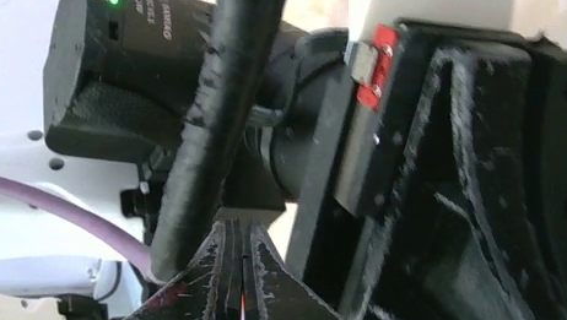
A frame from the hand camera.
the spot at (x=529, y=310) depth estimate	12.6 cm
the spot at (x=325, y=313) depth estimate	8.5 cm
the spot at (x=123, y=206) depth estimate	23.3 cm
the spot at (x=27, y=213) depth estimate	22.6 cm
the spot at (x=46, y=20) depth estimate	60.8 cm
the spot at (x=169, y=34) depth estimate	17.4 cm
